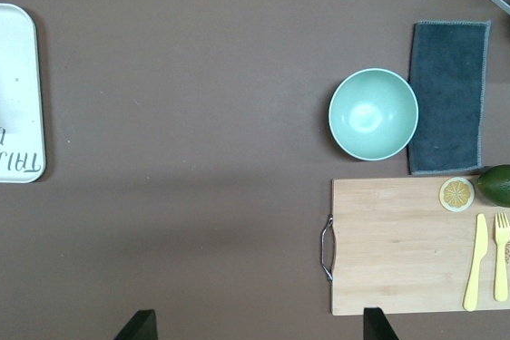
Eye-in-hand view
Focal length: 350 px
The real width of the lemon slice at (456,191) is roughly 5.8 cm.
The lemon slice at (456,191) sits 57.3 cm from the camera.
